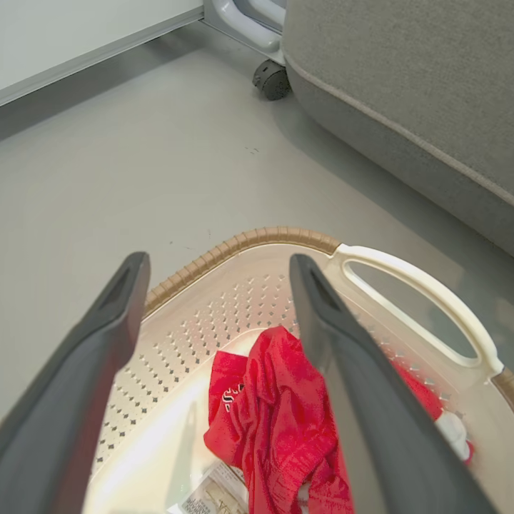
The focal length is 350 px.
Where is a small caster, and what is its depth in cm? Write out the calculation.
Position in the image: (270, 79)
Opposite edges: (259, 65), (286, 95)
Size in the image = sqrt((286 - 259)^2 + (95 - 65)^2) = 40 px
True size: about 6.2 cm
Distance = focal length * true size / size in the image = 350 * 6.2 / 40 = 54.2 cm
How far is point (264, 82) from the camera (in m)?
0.53
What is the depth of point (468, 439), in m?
0.21
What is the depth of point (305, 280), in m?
0.09
